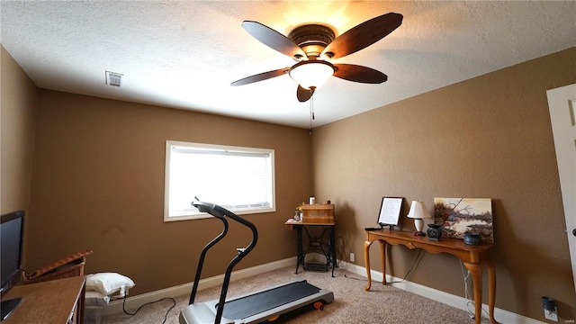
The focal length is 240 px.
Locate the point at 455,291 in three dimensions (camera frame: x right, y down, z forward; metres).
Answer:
(1.81, 1.39, 2.64)

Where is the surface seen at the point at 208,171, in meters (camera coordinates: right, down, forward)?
(-1.17, 0.14, 3.61)

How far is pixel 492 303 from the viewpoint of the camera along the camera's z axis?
218 centimetres

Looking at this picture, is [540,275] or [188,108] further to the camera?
[188,108]

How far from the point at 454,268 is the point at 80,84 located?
14.5ft

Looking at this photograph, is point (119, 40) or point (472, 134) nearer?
point (119, 40)

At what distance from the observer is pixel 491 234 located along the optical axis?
2389 mm

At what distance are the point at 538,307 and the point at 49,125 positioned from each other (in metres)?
5.02

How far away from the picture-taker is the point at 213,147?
3607mm

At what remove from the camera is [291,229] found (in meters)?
4.22

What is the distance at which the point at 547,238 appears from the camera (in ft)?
6.95

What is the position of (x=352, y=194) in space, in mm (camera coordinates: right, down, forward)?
(1010, 516, 3844)

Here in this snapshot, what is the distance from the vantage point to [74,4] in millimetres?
1437

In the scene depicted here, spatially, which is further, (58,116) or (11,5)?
(58,116)

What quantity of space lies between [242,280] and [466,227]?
290 centimetres

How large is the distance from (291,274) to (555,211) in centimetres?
307

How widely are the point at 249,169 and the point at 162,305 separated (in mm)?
2102

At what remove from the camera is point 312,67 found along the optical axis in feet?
5.18

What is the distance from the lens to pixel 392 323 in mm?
2344

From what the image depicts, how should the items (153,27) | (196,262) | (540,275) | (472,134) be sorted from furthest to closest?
1. (196,262)
2. (472,134)
3. (540,275)
4. (153,27)

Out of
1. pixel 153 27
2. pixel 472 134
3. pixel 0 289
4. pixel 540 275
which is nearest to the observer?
pixel 0 289

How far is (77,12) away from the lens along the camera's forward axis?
1502mm

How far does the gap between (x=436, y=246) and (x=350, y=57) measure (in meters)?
2.02
